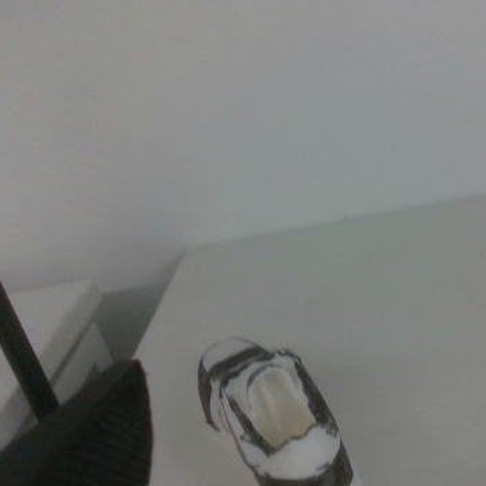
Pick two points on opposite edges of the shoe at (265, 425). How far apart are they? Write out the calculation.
True size ≈ 4.7 cm
Edge pixels: (235, 444), (319, 392)
Apparent size = sqrt((319 - 235)^2 + (444 - 392)^2) = 99 px
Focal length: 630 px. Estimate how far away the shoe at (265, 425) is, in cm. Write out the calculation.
Distance from the camera = focal length * true size / apparent size = 630 * 4.7 / 99 = 29.9 cm
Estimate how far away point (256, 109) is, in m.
0.60
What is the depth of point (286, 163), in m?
0.62
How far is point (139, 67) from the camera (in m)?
0.59
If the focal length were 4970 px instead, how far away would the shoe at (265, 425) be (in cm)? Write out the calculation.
Distance from the camera = focal length * true size / apparent size = 4970 * 4.7 / 99 = 235.9 cm
